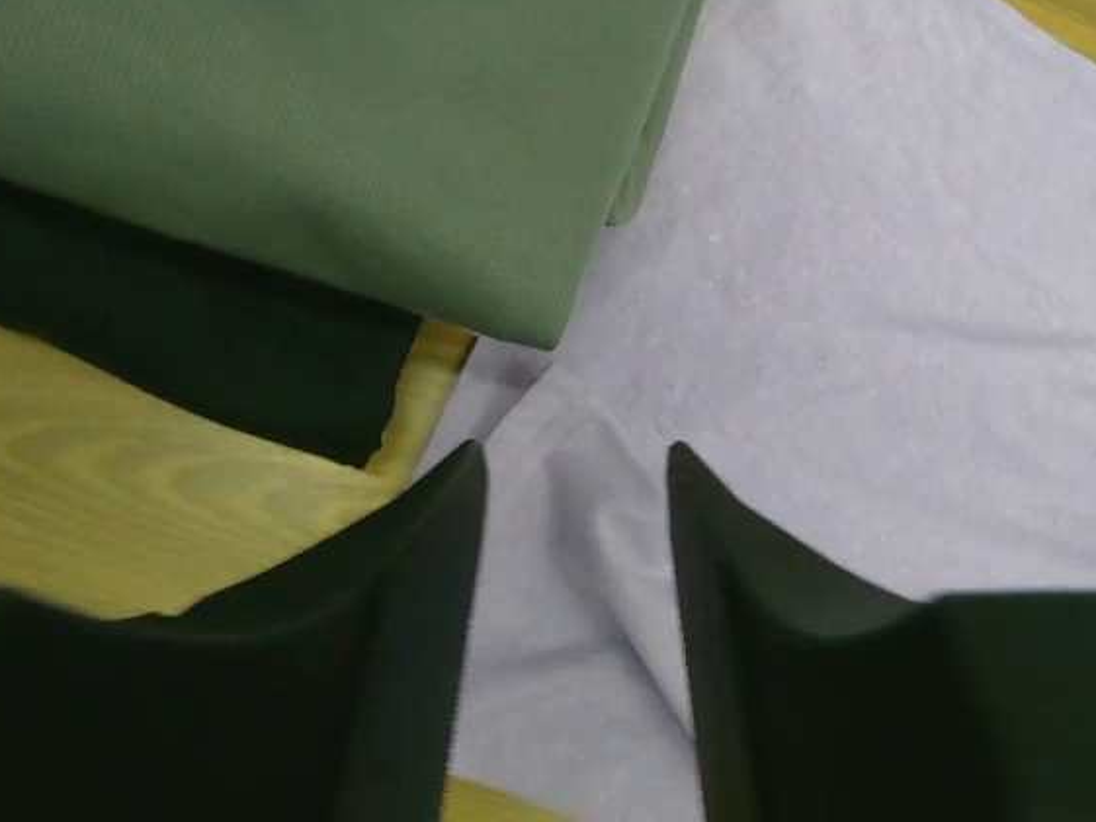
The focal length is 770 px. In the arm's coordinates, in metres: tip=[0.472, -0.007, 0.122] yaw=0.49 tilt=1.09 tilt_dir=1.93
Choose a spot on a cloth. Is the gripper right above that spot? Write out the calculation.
Cloth: pixel (389, 94)
Where the gripper would land: (510, 481)
Error right in the picture ≈ -0.039 m
Error up in the picture ≈ 0.076 m
Picture right, in the arm's axes = (cos(yaw), sin(yaw)) = (cos(0.49), sin(0.49)) = (0.882, 0.471)
Picture up, in the arm's axes = (-sin(yaw), cos(yaw)) = (-0.471, 0.882)
Move = error right · picture right + error up · picture up = -0.039 · (0.882, 0.471) + 0.076 · (-0.471, 0.882) = (-0.070, 0.049) m
New position = tip + move = (0.472, -0.007) + (-0.070, 0.049) = (0.402, 0.042) m
Distance to move = √((-0.070)² + 0.049²) = 0.085 m
Lined up (within 0.02 m)? 0.085 ≥ 0.02, so no
